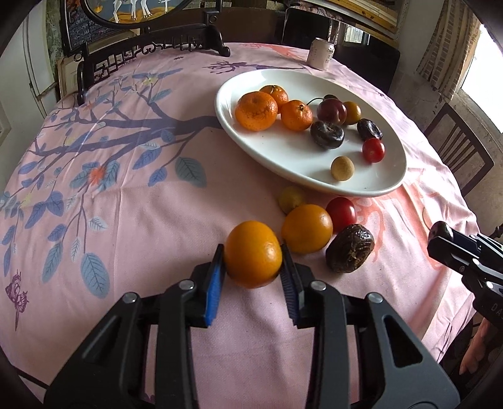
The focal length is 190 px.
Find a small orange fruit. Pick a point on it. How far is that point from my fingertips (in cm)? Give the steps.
Where the fingertips would meet: pixel (251, 249), depth ≈ 13.1 cm
Small orange fruit: pixel (252, 254), depth ≈ 9.5 cm
Ahead = object depth - fingertip depth = 9.5 - 13.1 = -3.6 cm
Right of the fingertips ≈ 0.1 cm
Down from the fingertips ≈ -0.7 cm
Total distance = √(ahead² + right² + down²) = √((-3.6)² + 0.1² + (-0.7)²) = 3.7 cm
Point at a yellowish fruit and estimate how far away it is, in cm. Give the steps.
Position in the image: (291, 199)
Opposite edges: (278, 206), (302, 190)
Span in the image = √((302 - 278)² + (206 - 190)²) = 29 px
Physical span ≈ 2.2 cm
Depth = focal length × physical span / span in the image = 190 × 2.2 / 29 = 14.4 cm
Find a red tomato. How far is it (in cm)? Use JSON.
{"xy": [341, 212], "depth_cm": 14.2}
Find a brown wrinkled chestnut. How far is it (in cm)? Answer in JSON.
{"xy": [350, 248], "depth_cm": 11.8}
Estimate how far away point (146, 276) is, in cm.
11.7
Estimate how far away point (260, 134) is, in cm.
20.2
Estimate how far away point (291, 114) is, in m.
0.19
